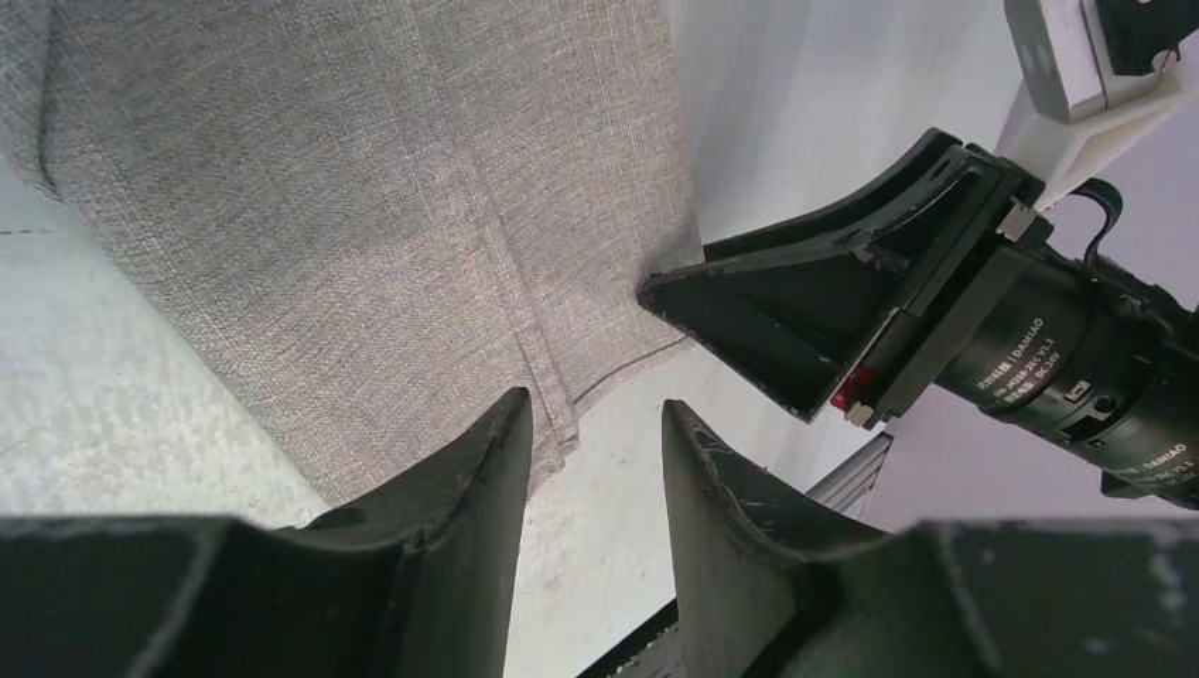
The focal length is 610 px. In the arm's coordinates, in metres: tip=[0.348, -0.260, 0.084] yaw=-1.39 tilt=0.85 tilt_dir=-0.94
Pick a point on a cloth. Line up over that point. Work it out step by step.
Cloth: pixel (372, 177)
Going straight down, the gripper lands at: (446, 322)
Gap right in the picture ≈ -0.015 m
Gap up in the picture ≈ 0.048 m
Picture right, in the arm's axes = (cos(yaw), sin(yaw)) = (cos(-1.39), sin(-1.39)) = (0.180, -0.984)
Picture up, in the arm's axes = (-sin(yaw), cos(yaw)) = (0.984, 0.180)
Move = gap right × picture right + gap up × picture up = -0.015 × (0.180, -0.984) + 0.048 × (0.984, 0.180) = (0.045, 0.023) m
New position = tip + move = (0.348, -0.260) + (0.045, 0.023) = (0.393, -0.237) m
Length of the move = √(0.045² + 0.023²) = 0.051 m
Lined up before moving (within 0.02 m)? 0.051 ≥ 0.02, so no
